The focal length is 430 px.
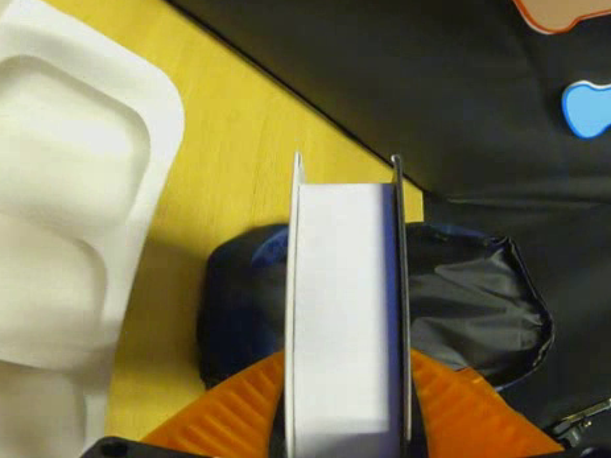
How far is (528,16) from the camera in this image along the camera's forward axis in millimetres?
316

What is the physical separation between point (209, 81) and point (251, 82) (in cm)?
7.2

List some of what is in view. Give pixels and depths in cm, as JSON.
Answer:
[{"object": "upright book", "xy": [345, 331], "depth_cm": 11.7}]

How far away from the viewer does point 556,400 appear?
830mm

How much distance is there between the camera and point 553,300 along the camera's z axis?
33.77 inches

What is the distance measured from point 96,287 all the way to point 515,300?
34.3cm

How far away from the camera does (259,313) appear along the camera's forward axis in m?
0.348

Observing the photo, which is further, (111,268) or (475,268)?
(475,268)

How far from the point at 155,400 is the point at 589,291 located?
91.7 cm

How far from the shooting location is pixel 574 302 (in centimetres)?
83.2

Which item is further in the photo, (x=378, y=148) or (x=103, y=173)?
(x=378, y=148)

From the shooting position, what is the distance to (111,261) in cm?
17.9

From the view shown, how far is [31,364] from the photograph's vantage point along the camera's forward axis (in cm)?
14.4

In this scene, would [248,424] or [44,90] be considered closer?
[248,424]

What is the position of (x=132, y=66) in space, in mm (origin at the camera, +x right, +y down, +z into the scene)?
(-82, -81, 171)

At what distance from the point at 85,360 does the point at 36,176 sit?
0.094 m

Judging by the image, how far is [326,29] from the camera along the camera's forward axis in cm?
39.5

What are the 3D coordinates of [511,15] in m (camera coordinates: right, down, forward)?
(0.195, -0.230, 0.320)
